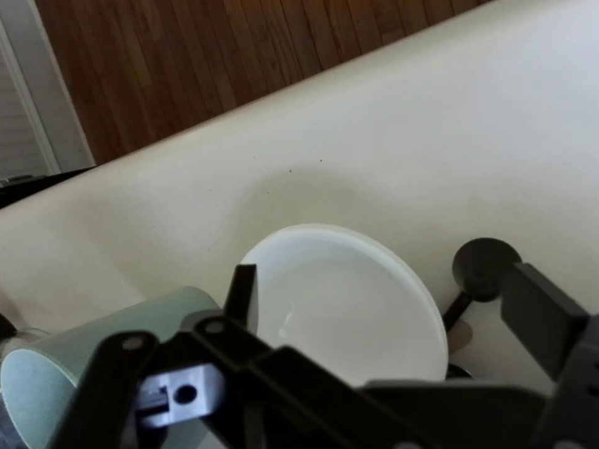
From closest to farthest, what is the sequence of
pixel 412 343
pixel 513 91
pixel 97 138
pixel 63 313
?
pixel 513 91 → pixel 412 343 → pixel 63 313 → pixel 97 138

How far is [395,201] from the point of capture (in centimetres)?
25.9

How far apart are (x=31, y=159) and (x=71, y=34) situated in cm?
46.6

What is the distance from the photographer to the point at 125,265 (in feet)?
1.267

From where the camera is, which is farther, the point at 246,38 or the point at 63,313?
the point at 246,38

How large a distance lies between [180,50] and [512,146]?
4.438 feet

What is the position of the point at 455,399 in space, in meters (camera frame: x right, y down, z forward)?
(0.031, 0.035, 0.091)

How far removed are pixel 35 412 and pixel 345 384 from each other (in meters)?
0.279

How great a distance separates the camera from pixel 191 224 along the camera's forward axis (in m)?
0.339

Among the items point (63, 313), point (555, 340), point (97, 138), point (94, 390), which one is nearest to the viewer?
point (94, 390)

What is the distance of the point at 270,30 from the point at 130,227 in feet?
3.321

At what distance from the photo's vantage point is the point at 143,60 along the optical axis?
1.479 meters

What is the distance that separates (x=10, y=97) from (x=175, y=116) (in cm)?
63.9

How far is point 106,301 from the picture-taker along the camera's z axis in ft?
1.359

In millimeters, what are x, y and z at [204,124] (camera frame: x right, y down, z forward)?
(-65, -69, 314)

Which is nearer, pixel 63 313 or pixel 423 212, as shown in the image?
pixel 423 212

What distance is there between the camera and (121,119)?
159.9cm

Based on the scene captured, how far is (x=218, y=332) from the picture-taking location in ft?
0.369

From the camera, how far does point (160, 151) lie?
33.5 cm

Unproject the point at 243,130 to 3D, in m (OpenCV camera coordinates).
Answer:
(-0.036, -0.060, 0.294)

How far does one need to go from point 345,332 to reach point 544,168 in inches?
5.73

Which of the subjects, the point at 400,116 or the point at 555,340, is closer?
the point at 555,340

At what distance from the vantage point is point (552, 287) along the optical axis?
0.135 meters
